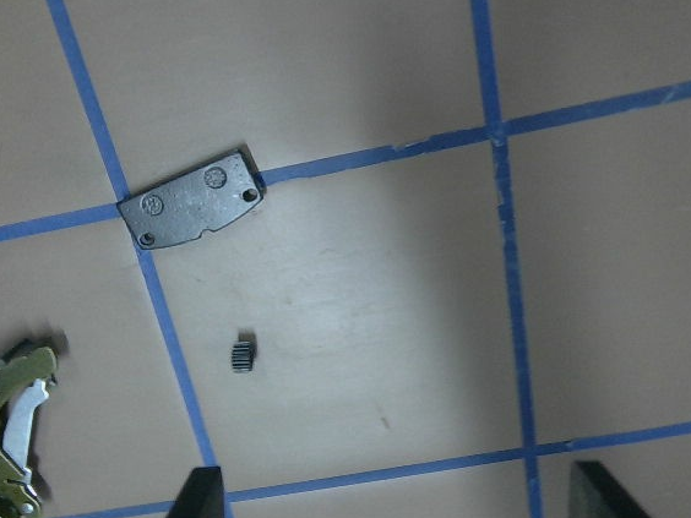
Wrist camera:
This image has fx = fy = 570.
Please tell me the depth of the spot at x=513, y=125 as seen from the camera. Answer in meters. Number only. 0.351
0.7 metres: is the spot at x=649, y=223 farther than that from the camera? No
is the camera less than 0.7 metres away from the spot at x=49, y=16 Yes
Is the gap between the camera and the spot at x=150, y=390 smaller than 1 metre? Yes
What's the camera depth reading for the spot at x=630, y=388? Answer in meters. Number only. 0.407
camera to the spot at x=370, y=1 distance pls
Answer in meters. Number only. 0.331
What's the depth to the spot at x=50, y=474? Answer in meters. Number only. 0.446
